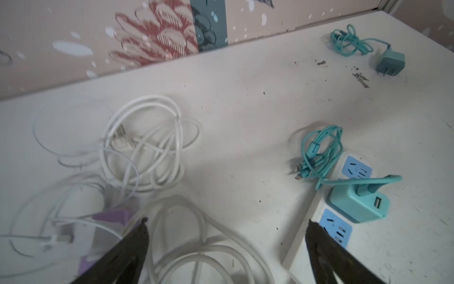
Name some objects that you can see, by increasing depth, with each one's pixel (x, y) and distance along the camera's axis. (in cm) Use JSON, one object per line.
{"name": "teal charger", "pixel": [359, 201], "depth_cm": 16.6}
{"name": "white power strip", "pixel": [296, 261], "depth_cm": 18.0}
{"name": "white cable", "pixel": [157, 272], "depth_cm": 19.9}
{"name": "teal cable", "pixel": [315, 165], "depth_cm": 23.7}
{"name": "white cable", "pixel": [165, 139], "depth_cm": 27.7}
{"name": "teal charger", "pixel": [391, 62], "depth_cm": 35.0}
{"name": "teal cable", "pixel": [341, 39], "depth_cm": 40.8}

